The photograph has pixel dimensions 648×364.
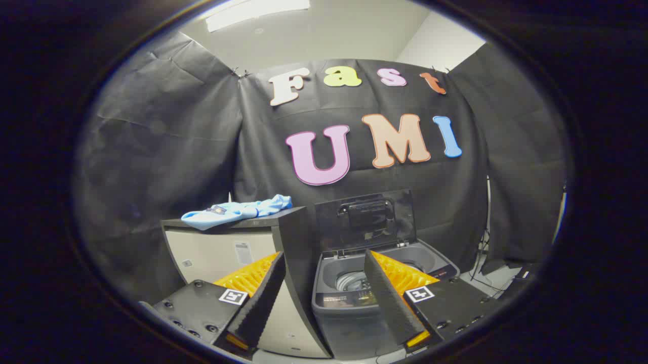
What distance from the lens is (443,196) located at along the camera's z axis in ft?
2.338

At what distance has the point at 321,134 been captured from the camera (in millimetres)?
775

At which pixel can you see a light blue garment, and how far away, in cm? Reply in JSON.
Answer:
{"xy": [236, 210], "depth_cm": 29.8}

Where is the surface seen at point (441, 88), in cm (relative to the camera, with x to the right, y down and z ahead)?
(82.3, -82.9, 74.6)

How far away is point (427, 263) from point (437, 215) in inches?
16.81

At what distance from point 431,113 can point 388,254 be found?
905 millimetres

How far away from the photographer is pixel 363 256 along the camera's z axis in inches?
20.30

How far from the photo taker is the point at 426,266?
390 millimetres

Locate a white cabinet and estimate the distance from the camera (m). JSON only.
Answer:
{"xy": [222, 252], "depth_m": 0.287}

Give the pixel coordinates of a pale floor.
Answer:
[499, 280]

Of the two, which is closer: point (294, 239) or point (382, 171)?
point (294, 239)

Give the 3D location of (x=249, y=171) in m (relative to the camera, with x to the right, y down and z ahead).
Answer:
(-0.401, -0.100, 0.785)

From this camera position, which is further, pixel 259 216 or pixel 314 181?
pixel 314 181

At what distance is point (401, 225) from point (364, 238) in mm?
141

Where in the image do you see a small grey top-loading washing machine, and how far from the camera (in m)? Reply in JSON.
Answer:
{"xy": [350, 298], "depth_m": 0.298}

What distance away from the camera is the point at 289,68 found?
831 mm

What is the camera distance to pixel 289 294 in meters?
0.280

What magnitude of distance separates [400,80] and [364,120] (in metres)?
0.505

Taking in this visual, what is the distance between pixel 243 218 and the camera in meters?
0.284

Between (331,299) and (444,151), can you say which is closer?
(331,299)

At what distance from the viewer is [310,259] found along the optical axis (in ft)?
1.530
